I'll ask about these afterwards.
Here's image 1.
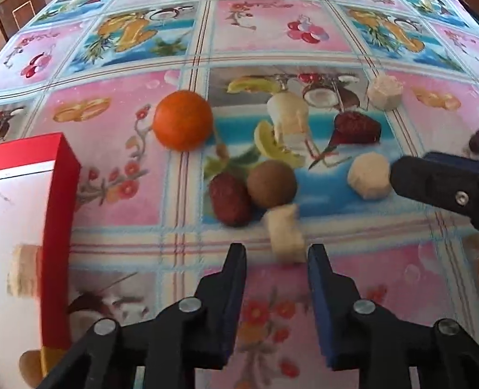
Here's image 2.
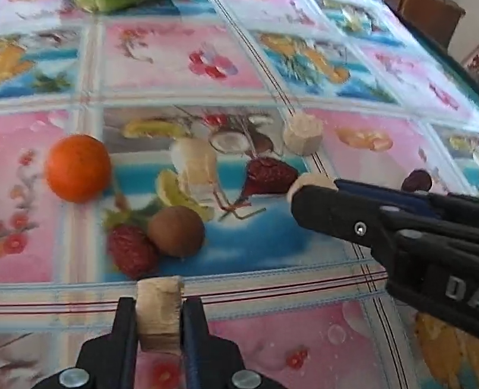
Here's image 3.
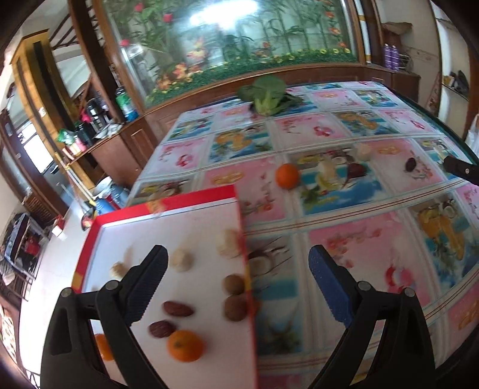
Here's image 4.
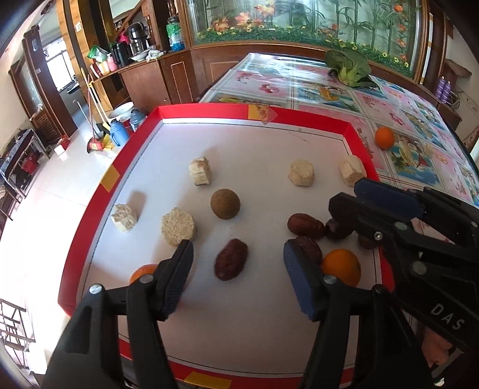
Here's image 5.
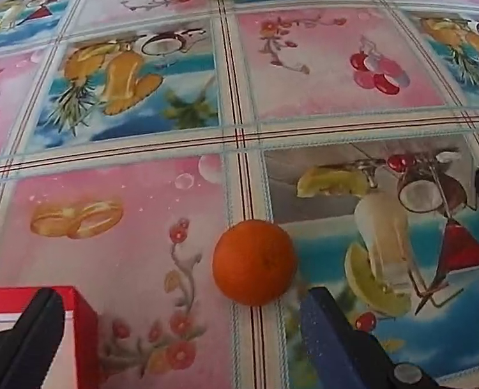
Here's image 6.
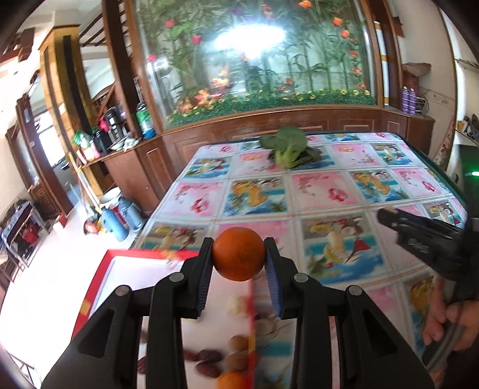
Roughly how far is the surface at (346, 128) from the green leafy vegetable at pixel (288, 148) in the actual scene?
1066 mm.
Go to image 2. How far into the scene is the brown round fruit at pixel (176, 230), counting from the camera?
150 mm.
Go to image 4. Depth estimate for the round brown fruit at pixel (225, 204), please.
131 mm.
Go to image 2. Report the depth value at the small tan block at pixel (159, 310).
106 mm.
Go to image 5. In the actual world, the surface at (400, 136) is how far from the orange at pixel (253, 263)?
123 mm.
